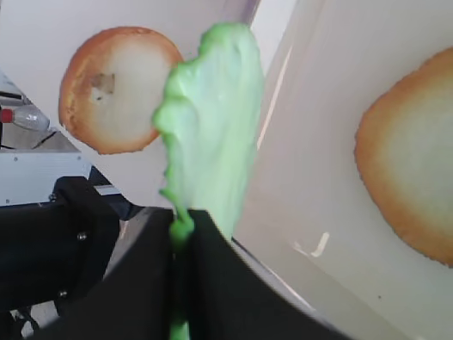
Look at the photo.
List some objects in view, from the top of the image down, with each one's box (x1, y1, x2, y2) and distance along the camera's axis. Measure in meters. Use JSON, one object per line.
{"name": "round bread bun", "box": [59, 27, 182, 154], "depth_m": 0.282}
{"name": "round bread bun", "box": [355, 48, 453, 266], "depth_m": 0.203}

